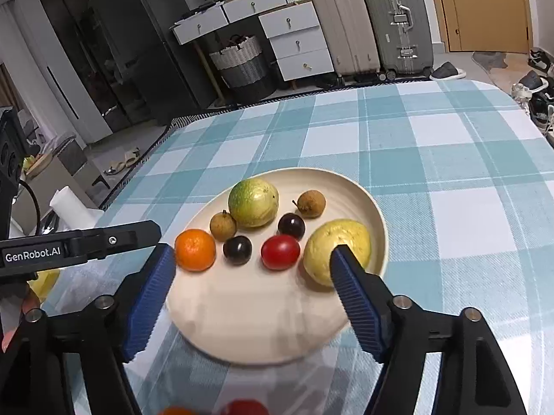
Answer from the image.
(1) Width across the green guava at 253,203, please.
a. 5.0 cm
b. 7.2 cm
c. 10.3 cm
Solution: a
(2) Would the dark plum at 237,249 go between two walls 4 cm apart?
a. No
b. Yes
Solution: b
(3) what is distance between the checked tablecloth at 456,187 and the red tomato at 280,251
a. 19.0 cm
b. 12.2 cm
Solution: a
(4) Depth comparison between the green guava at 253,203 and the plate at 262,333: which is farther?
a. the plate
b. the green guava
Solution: b
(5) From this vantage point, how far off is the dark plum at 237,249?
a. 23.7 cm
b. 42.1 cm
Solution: a
